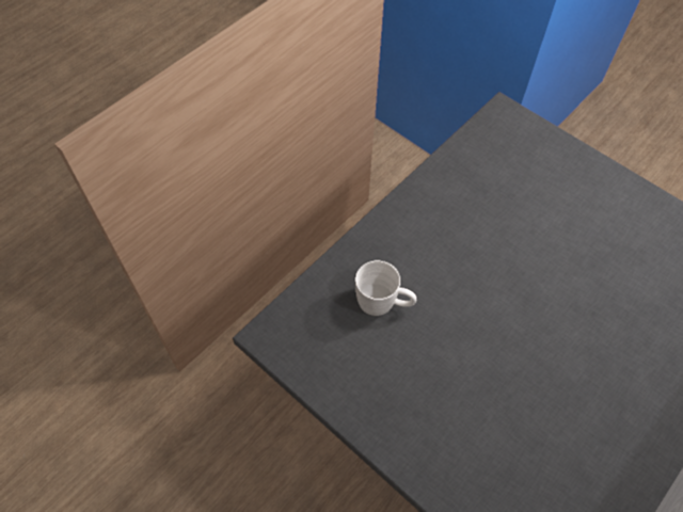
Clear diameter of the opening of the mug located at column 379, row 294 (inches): 3
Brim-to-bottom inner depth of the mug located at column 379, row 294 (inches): 3
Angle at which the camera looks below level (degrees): 59
